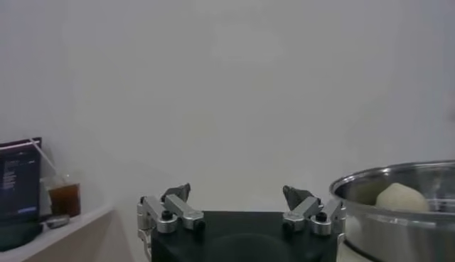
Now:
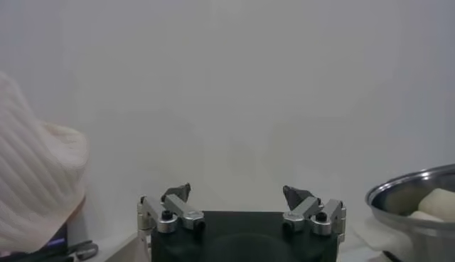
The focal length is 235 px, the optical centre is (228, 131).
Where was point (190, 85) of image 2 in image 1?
[176, 64]
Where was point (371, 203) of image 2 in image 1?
[334, 192]
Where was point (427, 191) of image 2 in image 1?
[386, 185]
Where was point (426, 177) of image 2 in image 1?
[386, 173]
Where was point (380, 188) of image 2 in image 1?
[345, 179]
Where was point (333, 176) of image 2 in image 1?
[306, 166]
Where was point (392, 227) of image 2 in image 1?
[347, 213]
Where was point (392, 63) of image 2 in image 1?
[373, 63]
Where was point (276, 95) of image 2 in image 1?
[261, 82]
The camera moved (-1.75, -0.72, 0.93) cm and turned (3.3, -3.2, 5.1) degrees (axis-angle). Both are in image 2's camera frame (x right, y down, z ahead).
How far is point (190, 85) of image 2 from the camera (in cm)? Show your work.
Same point in image 1: (176, 64)
Lens distortion: small
Without the rotation = (176, 64) rotated by (-3.3, 3.2, -5.1) degrees = (185, 83)
Parallax in x = 185 - 190 = -5 px, too small to triangulate
Depth ~ 72.6 cm
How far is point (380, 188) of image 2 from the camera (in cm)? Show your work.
Same point in image 1: (345, 179)
Lens distortion: small
Without the rotation = (345, 179) rotated by (-3.3, 3.2, -5.1) degrees = (368, 183)
Parallax in x = 368 - 380 = -12 px
Pixels from centre = 368 - 228 = 140 px
Depth = (focal length * move right - pixels from centre * move ahead) / parallax = (235 * (-1.75) - 140 * 0.93) / (-12) = (-411.25 - 130.2) / (-12) = -541.45 / (-12) = 45.1 cm
